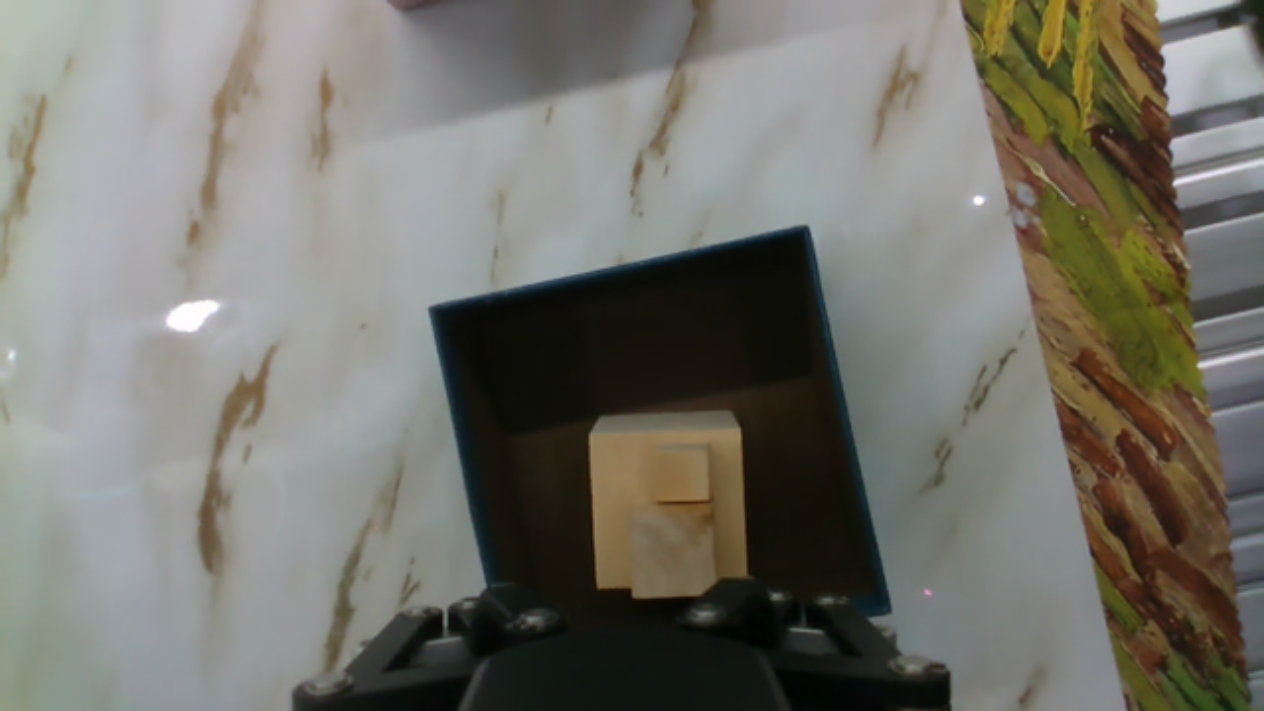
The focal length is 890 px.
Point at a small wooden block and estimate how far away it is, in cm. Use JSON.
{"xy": [674, 526], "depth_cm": 31.7}
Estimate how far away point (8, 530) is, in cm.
42.3
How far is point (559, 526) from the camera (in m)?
0.41
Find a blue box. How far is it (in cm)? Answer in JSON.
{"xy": [682, 332], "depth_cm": 39.7}
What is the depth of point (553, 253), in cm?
40.2
